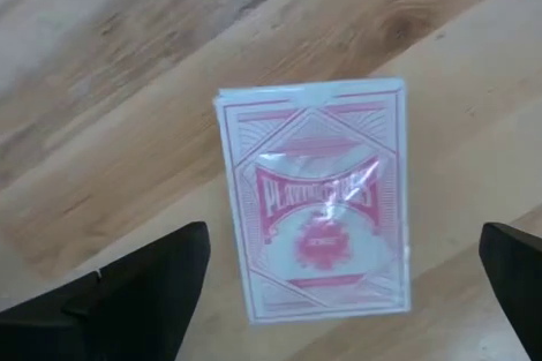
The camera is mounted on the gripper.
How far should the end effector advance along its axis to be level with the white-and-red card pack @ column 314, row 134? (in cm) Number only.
3.2
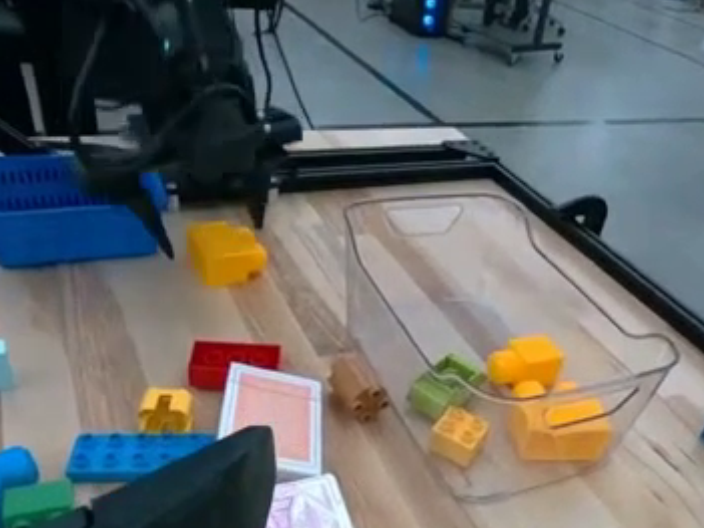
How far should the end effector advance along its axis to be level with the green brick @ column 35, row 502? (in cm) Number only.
20.0
